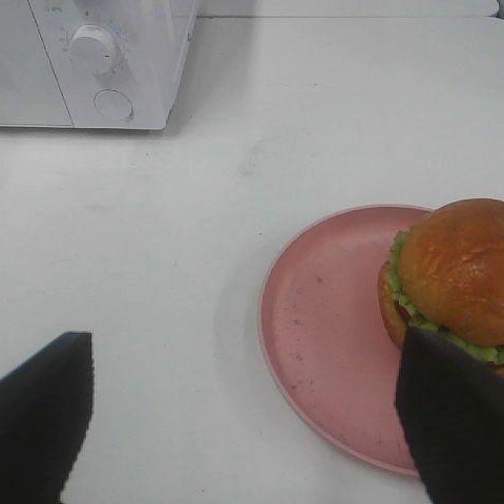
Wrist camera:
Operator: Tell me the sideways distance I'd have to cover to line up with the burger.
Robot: 13.6 cm to the right.
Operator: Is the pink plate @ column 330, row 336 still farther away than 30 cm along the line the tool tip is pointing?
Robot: No.
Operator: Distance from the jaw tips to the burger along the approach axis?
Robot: 16.1 cm.
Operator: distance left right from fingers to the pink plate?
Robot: 6.7 cm to the right.
